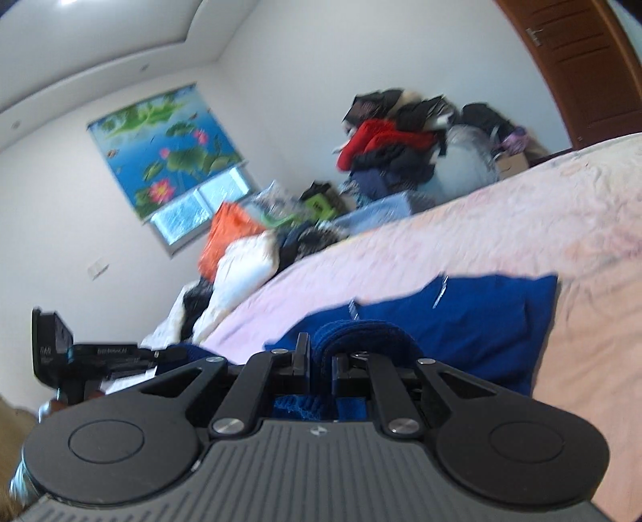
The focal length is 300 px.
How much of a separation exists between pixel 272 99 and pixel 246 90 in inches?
16.50

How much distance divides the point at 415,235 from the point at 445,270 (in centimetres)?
21.6

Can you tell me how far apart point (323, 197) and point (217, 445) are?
112.49 inches

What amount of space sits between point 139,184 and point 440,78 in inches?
102.79

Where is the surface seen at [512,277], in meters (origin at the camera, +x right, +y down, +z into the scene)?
(0.245, 0.012, 0.324)

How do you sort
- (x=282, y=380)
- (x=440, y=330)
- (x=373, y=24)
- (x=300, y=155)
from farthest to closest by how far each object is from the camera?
(x=300, y=155), (x=373, y=24), (x=440, y=330), (x=282, y=380)

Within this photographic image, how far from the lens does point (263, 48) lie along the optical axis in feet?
7.940

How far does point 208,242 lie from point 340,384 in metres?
1.495

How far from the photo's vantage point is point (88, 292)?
1.812 m

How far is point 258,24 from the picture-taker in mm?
2258

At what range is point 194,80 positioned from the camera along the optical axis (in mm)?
2610

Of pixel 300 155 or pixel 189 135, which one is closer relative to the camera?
pixel 189 135

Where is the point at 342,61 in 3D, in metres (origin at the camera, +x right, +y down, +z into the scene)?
(0.190, -1.791, 2.132)

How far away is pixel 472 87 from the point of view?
1683mm

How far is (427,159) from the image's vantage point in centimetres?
174.3

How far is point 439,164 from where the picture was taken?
171.2 centimetres

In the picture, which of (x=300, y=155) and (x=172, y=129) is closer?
(x=172, y=129)

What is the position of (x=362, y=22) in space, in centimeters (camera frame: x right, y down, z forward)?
(34.7, -200.6, 180.3)

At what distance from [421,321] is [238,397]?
0.347m

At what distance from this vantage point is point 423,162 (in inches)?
67.94

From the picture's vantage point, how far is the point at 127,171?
2116mm

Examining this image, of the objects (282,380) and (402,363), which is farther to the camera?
(402,363)

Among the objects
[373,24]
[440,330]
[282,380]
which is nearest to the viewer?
[282,380]
